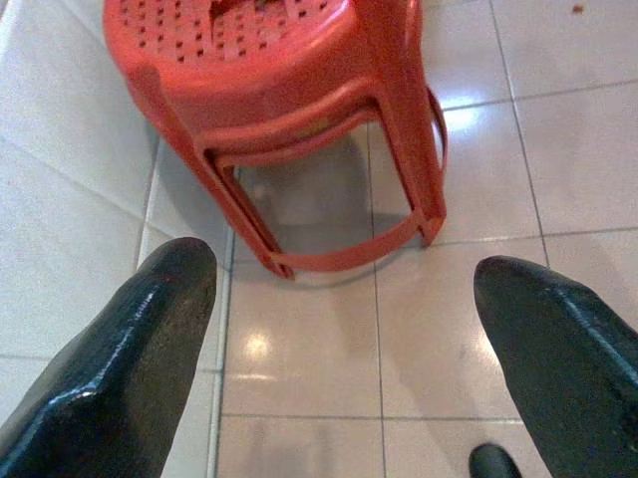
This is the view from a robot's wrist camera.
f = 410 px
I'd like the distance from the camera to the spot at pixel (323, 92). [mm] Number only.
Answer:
374
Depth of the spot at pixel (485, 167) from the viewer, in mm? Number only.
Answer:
765
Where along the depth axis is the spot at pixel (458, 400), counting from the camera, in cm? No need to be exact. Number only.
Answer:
64
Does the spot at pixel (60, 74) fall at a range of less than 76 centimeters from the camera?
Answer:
yes
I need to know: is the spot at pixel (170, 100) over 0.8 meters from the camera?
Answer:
no
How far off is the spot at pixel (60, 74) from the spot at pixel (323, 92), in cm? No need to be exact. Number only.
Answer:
31
